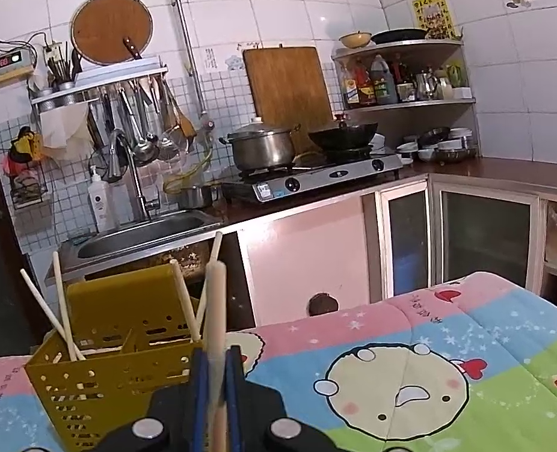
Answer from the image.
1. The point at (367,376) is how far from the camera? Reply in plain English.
Measured from the camera, the point at (367,376) is 35.0 cm away.
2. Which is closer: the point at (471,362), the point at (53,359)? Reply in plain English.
In the comparison between the point at (471,362) and the point at (53,359), the closer to the camera is the point at (53,359).
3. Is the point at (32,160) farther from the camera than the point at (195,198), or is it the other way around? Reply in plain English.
Of the point at (32,160) and the point at (195,198), the camera is farther from the point at (195,198).
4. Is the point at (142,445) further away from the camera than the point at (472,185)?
No
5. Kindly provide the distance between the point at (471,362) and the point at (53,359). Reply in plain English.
The 3D distance between the point at (471,362) and the point at (53,359) comes to 40.8 cm.
